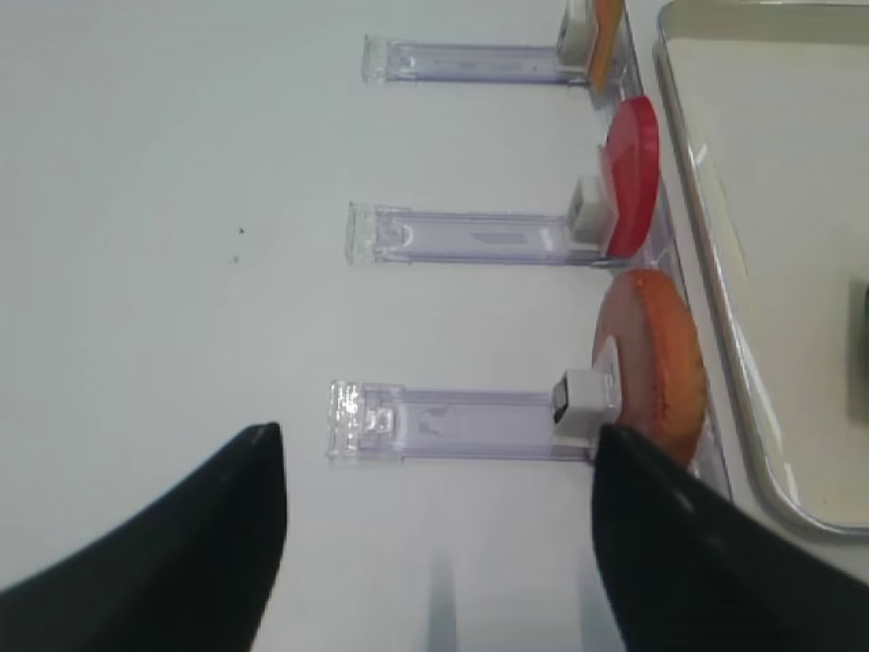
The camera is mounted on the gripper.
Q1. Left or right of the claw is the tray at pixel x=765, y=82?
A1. For the tray at pixel x=765, y=82, it's right.

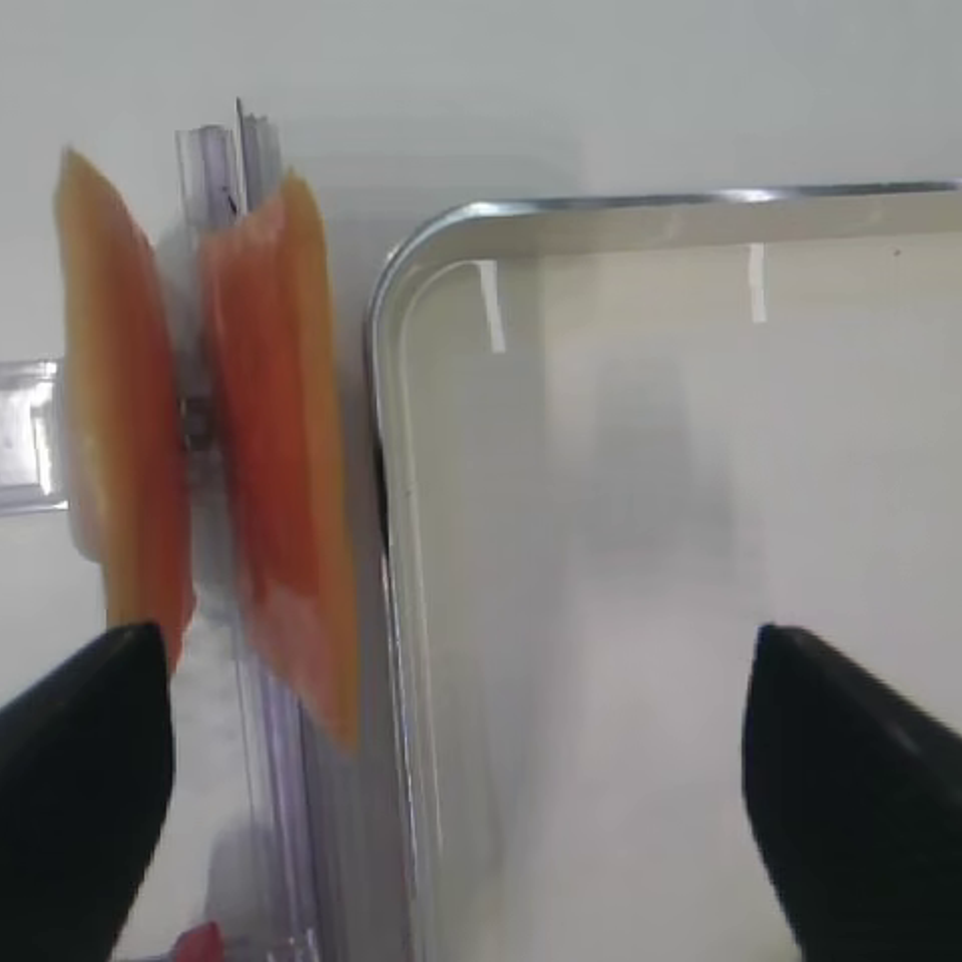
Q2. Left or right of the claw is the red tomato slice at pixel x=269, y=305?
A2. For the red tomato slice at pixel x=269, y=305, it's left.

